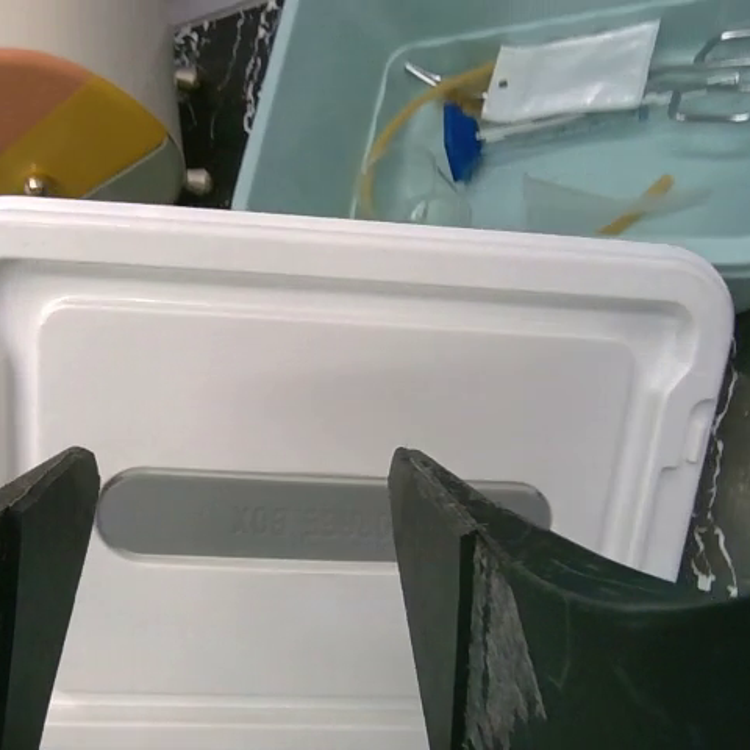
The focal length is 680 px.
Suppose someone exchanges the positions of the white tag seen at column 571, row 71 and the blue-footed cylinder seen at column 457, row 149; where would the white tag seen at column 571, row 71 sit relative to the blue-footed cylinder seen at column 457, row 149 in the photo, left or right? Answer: left
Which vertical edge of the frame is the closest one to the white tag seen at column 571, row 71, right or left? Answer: right
